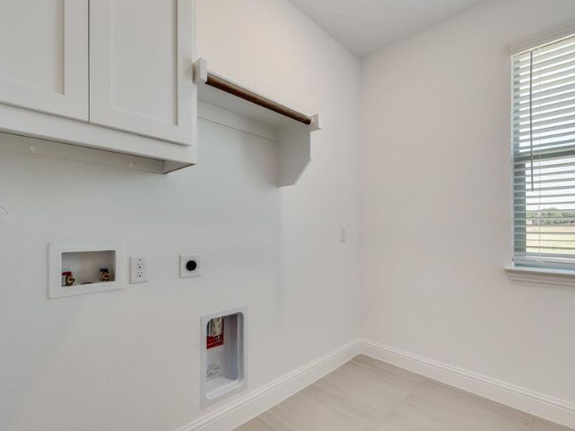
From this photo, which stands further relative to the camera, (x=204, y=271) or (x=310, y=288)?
(x=310, y=288)

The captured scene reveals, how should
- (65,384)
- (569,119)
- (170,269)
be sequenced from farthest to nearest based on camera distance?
(569,119)
(170,269)
(65,384)

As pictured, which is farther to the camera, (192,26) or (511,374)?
(511,374)

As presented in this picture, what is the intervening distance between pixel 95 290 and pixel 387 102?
2.32 meters

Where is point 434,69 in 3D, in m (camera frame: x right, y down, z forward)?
(1.04, -1.03, 2.13)

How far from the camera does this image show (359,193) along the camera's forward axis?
8.10 feet

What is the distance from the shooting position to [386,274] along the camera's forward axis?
7.66ft

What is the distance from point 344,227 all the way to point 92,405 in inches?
71.9

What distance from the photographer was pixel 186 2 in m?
1.06

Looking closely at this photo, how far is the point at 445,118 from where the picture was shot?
2.08 m

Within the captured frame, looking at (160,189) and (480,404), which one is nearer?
(160,189)

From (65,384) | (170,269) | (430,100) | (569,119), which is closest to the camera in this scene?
(65,384)

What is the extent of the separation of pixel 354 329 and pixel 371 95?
1944 mm

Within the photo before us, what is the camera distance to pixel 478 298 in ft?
6.26

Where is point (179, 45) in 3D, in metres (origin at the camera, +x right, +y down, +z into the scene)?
(-0.38, -0.60, 1.04)

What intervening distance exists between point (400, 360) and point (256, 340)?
1243 millimetres

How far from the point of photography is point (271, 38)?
1775 millimetres

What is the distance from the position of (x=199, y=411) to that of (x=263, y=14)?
2174 mm

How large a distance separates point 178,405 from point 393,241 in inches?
70.8

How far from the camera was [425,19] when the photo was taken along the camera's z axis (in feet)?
6.85

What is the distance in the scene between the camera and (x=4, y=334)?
898 mm

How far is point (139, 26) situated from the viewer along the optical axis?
3.10 feet

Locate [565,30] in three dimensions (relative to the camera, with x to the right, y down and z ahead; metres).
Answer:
(1.52, -1.00, 1.66)
